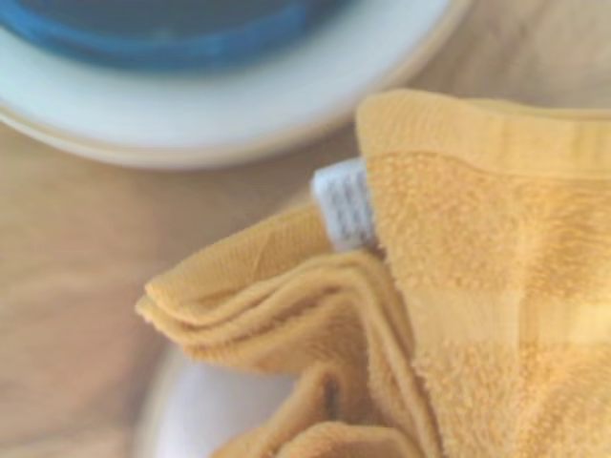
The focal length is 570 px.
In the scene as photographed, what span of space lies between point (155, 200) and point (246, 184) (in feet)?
0.12

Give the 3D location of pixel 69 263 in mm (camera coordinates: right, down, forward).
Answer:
(-96, 12, 228)

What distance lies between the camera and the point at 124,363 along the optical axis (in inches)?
8.65

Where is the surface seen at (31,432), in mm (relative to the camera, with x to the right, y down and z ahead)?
(-105, 74, 214)

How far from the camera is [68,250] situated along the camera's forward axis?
22.9 centimetres

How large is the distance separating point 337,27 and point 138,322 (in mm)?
143

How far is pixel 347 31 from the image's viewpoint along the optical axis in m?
0.24

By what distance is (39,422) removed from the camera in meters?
0.21

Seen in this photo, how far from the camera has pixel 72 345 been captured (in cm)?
22.1

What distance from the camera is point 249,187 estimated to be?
0.23m

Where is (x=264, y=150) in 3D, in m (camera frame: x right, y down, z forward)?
(-0.019, -0.033, 0.227)

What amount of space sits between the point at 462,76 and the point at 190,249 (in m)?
0.14

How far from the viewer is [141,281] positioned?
22.7cm

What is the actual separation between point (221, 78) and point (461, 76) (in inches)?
4.06

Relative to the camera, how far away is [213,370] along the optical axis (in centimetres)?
20.1

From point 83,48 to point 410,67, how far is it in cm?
13.0

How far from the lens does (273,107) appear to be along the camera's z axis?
230 millimetres

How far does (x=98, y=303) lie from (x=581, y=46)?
9.10 inches
